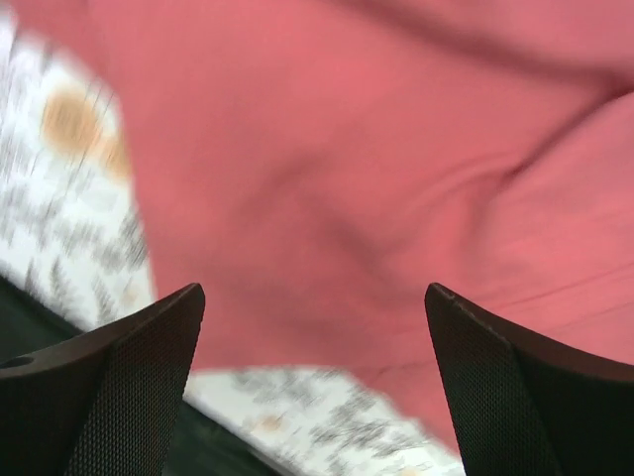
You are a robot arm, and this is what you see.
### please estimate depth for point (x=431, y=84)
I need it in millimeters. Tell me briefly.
The distance from the camera to point (x=431, y=84) is 224mm.

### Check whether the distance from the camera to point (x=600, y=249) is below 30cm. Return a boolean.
true

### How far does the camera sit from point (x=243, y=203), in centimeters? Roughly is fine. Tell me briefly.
The distance from the camera to point (x=243, y=203) is 25cm.

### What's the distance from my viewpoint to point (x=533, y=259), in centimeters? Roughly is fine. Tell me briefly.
In this image, the depth of point (x=533, y=259) is roughly 23cm.

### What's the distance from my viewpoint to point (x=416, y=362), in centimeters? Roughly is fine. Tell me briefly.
The estimated depth of point (x=416, y=362) from the camera is 25cm.

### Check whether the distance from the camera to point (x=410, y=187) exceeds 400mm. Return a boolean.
false

